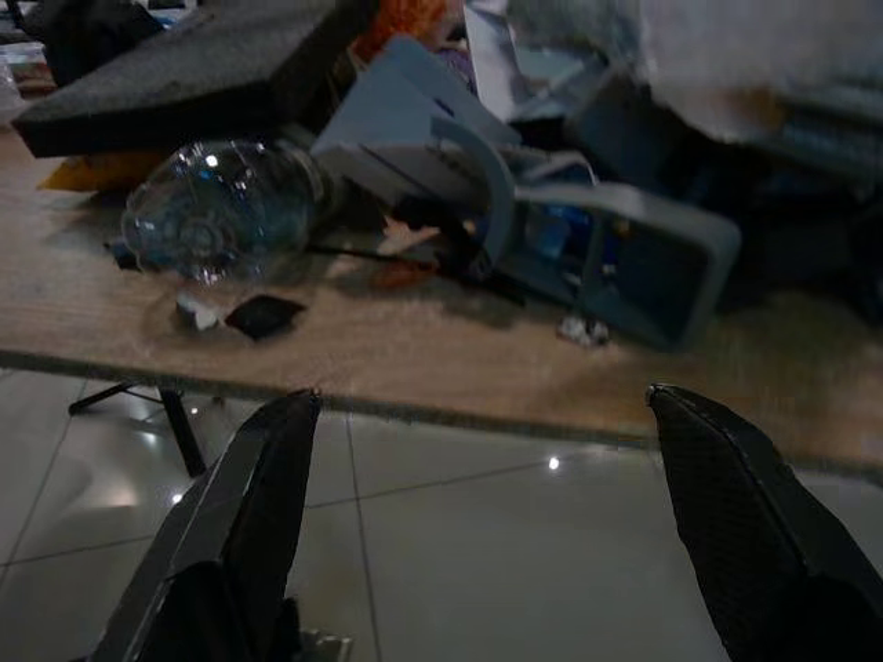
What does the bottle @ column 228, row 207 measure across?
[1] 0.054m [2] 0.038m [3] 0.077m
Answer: 1
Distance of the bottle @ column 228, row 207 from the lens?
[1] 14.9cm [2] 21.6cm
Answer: 2
